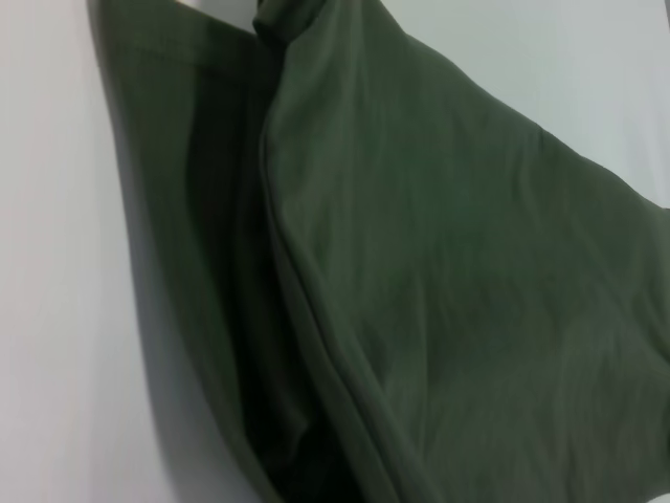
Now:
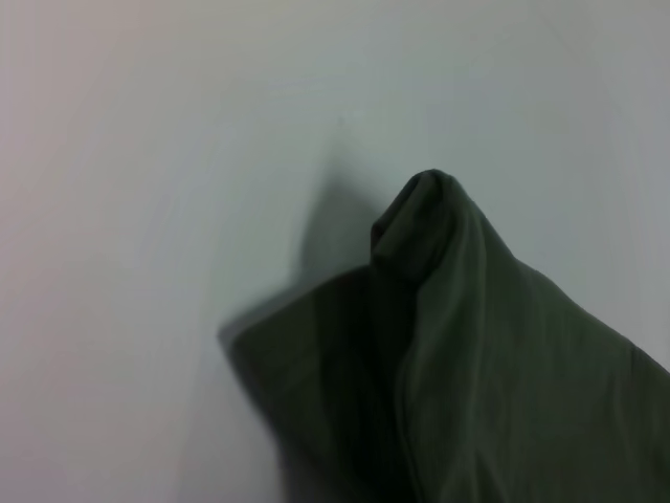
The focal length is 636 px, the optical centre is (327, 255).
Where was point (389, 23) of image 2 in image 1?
out of view
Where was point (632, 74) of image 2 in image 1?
out of view
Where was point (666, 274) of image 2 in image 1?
[577, 70]
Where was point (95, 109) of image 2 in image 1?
out of view
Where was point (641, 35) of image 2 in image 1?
out of view
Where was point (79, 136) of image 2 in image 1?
out of view
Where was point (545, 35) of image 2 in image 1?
out of view
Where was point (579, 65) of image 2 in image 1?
out of view
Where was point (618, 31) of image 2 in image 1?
out of view
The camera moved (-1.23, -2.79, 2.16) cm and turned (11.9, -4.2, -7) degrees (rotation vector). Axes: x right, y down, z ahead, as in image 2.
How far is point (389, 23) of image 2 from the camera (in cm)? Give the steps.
In image 1: out of view, so can't triangulate
Estimated depth: about 28.0 cm
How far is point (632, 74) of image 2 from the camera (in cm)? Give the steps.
In image 1: out of view, so can't triangulate
Estimated depth: about 57.3 cm
